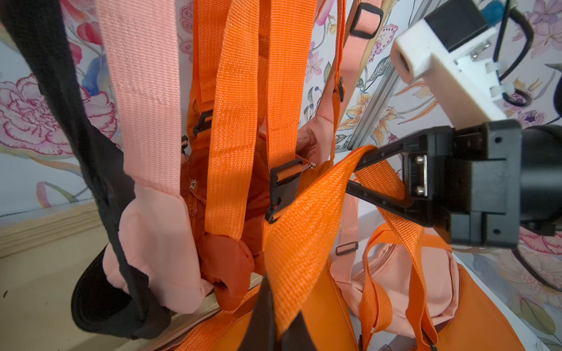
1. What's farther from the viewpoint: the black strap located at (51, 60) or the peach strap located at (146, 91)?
the peach strap
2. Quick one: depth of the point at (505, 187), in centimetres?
9.4 cm
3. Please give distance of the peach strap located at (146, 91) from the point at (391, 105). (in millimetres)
665 mm
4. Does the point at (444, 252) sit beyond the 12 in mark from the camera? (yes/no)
yes
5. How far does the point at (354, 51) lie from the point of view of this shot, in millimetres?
241 mm
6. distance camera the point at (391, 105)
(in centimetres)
60.8 cm
